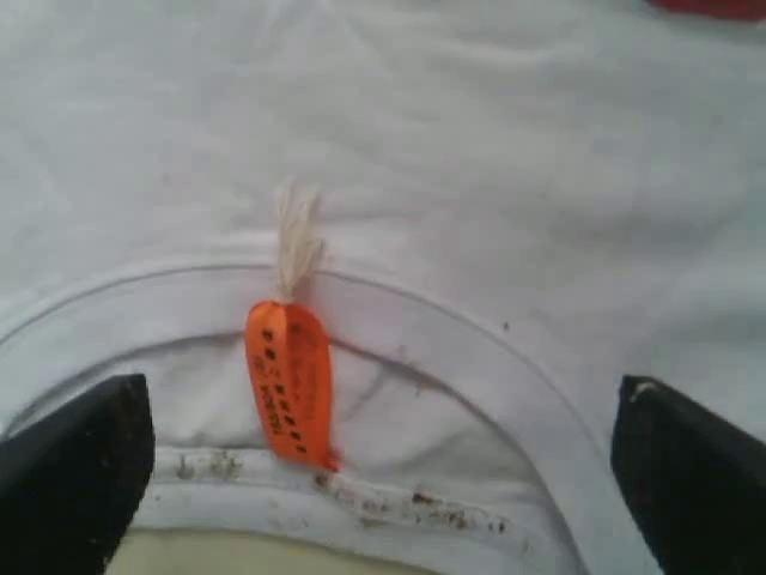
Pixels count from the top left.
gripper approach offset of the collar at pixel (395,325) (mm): 35
